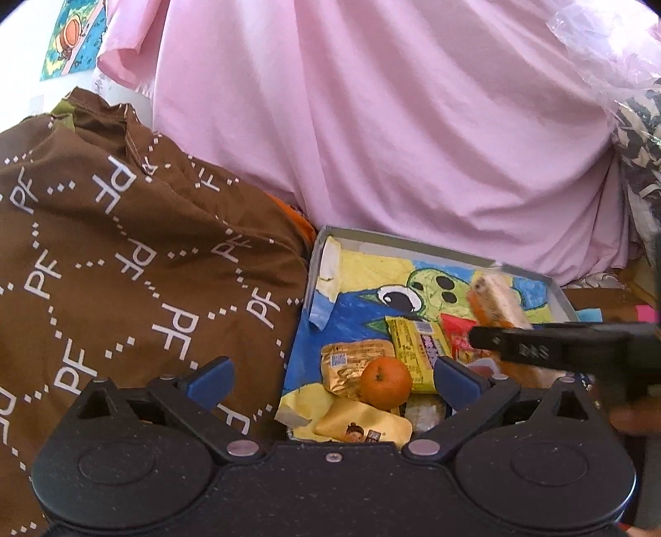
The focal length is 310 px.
Estimate the camera's range to the tray near (413, 240). (in metres) Roughly is fine. -> 0.37
Checking: how far is the yellow snack bar near (417, 351) from the brown cloth near (123, 256) (metres)? Roughly is fine. -> 0.24
Which lies at the greater depth: the pale yellow packet near (363, 424) or the yellow snack bar near (417, 351)? -> yellow snack bar
Does the brown cloth near (123, 256) lie beyond 0.1 m of the camera? -> Yes
